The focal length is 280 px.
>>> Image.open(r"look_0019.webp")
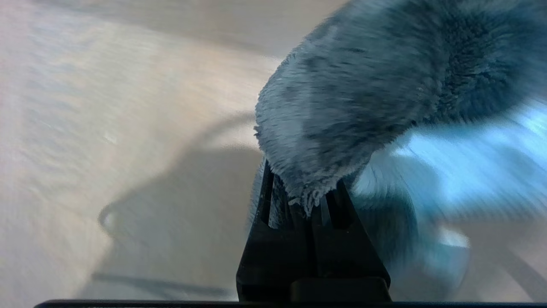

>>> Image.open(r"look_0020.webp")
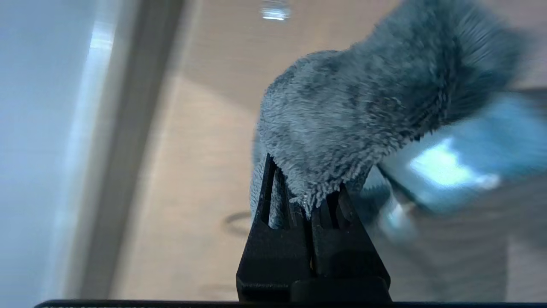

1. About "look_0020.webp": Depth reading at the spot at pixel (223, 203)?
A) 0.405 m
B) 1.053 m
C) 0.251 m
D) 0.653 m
C) 0.251 m
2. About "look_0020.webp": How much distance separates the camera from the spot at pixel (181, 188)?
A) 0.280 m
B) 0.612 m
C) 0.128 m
A) 0.280 m
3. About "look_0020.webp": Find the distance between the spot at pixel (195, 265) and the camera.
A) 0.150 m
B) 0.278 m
B) 0.278 m
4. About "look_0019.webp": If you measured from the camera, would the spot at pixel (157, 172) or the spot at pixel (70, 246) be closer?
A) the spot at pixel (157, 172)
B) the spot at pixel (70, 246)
A) the spot at pixel (157, 172)
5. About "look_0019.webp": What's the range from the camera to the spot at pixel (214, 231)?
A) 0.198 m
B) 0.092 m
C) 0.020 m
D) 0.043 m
A) 0.198 m
